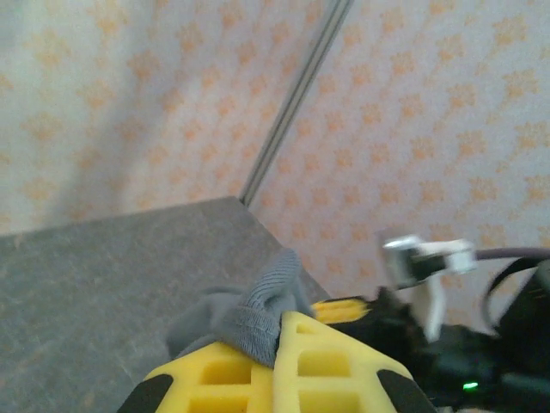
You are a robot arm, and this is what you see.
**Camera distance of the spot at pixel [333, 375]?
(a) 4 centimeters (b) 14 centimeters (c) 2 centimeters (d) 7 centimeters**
d

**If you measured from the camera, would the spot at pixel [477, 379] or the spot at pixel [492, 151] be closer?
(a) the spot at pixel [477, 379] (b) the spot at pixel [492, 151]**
a

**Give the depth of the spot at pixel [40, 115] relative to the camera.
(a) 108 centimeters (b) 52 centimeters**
b

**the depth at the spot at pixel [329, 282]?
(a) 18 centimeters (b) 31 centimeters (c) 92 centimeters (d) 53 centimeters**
c

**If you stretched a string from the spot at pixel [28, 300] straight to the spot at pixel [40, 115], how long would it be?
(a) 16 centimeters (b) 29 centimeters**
b

